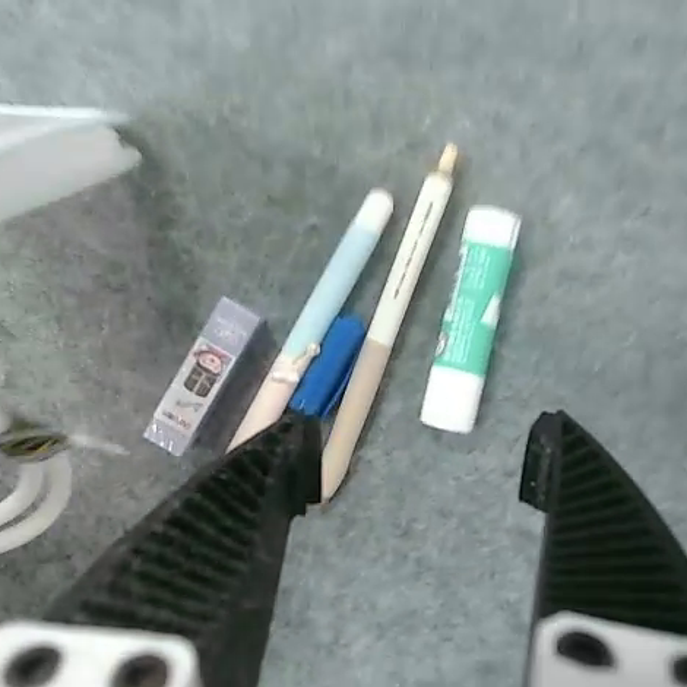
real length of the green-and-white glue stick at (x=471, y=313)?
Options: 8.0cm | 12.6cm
8.0cm
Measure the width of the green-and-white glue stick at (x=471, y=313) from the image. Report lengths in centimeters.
1.9cm
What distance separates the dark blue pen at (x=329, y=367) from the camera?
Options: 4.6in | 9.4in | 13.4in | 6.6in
9.4in
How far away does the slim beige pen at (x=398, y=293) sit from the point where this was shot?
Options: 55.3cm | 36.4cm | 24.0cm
24.0cm
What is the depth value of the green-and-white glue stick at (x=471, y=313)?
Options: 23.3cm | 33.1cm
23.3cm
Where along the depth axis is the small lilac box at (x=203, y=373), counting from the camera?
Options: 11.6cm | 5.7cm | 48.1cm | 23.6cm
23.6cm
